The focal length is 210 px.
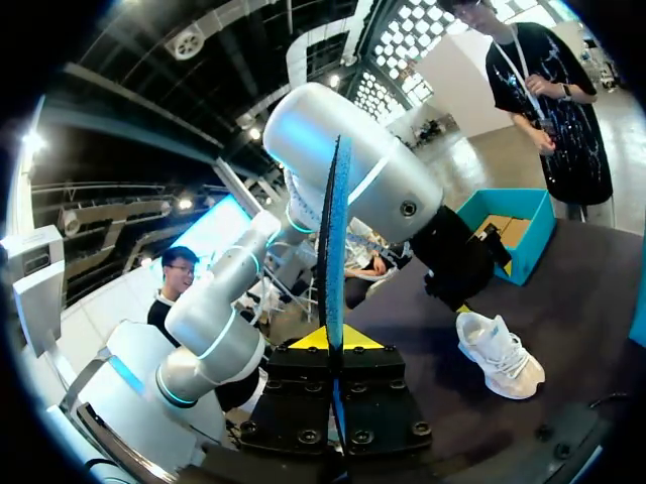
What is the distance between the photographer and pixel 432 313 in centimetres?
64.2

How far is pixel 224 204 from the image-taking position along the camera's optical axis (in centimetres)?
169.0

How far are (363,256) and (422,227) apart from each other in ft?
5.593

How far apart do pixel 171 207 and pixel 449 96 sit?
8.768 m

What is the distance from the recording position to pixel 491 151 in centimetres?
309.4

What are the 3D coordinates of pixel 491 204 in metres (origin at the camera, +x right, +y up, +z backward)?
(0.656, 0.187, -0.721)

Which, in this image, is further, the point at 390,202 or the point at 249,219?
the point at 249,219

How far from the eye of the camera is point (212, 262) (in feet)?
5.340

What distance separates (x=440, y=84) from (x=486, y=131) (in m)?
1.775

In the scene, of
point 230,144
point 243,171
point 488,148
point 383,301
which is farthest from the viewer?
point 243,171

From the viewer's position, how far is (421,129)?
615.9cm

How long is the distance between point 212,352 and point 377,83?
8.153m

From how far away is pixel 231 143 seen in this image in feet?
17.673

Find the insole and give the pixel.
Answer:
(333, 243)

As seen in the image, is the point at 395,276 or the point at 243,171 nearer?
the point at 395,276

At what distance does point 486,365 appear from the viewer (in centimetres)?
27.8

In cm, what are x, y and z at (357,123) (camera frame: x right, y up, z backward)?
(1.9, 11.4, -17.0)

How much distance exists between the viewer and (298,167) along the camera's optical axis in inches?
7.43
